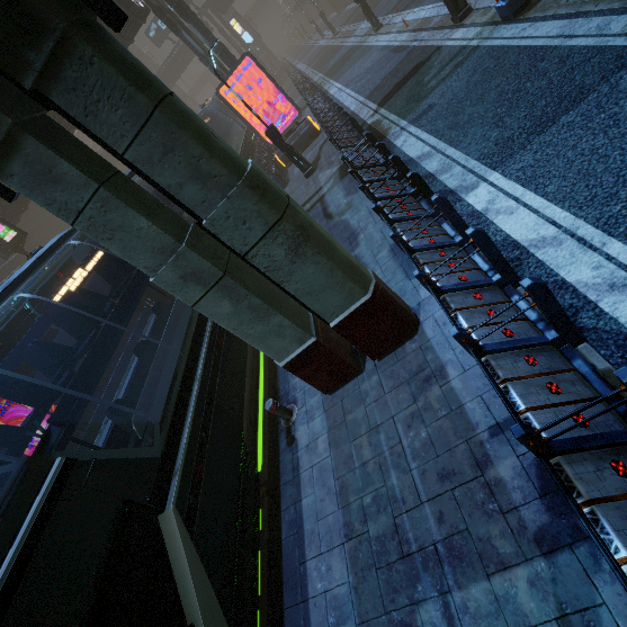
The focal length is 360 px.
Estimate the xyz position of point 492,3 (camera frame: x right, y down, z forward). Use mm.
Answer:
(5828, -10105, 11396)

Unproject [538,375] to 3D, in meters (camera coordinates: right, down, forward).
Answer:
(2.29, 0.62, 3.73)

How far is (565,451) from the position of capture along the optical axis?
10.1ft

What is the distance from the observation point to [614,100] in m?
5.66

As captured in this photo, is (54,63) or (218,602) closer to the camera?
(54,63)

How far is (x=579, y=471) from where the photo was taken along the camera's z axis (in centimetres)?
298

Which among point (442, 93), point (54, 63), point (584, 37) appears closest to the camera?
point (54, 63)

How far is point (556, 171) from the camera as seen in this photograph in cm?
572

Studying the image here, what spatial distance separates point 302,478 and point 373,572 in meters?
1.88

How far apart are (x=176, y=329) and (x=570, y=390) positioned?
6.49 meters

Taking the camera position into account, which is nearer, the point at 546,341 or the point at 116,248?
the point at 546,341

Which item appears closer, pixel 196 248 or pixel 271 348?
pixel 196 248

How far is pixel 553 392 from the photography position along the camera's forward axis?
356 centimetres

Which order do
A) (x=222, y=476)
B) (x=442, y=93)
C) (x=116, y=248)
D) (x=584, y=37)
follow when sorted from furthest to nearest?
1. (x=442, y=93)
2. (x=584, y=37)
3. (x=222, y=476)
4. (x=116, y=248)

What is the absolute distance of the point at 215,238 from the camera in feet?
16.6

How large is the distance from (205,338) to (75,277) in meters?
2.51

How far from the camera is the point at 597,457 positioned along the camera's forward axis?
10.00 feet

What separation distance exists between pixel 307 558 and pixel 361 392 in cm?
247

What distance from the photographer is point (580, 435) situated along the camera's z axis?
3.21 m

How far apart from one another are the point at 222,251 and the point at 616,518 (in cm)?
497

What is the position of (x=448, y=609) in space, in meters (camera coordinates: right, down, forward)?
(1.33, 2.92, 3.72)

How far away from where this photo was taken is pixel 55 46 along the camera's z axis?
3.27 meters

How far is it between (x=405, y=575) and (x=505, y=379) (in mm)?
2462
